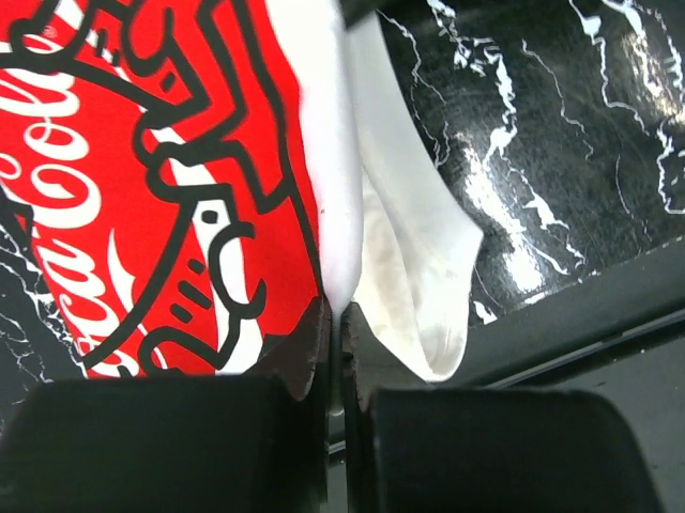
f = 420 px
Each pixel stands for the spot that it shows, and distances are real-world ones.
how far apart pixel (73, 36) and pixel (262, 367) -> About 21.2 cm apart.
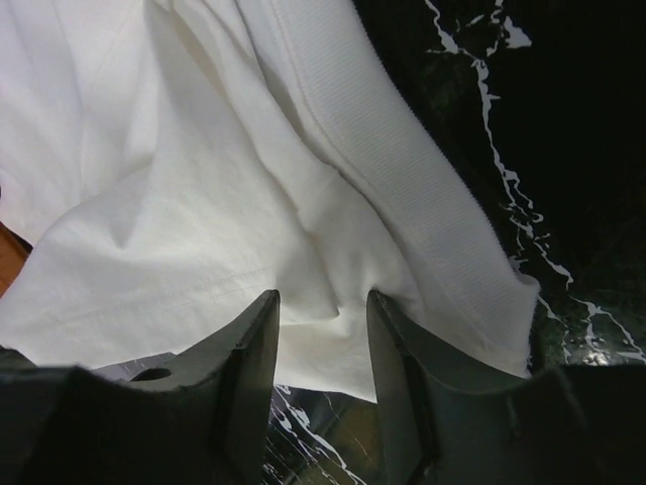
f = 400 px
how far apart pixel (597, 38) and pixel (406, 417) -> About 7.9 cm apart.
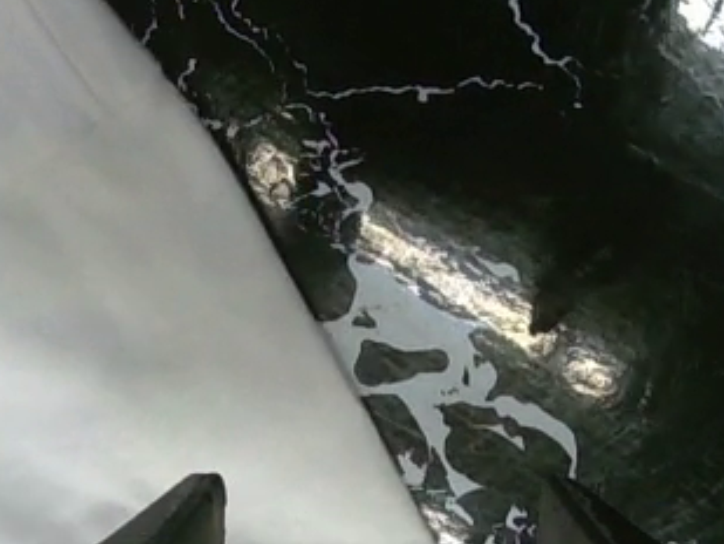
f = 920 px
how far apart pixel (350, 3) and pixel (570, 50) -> About 3.4 cm apart.
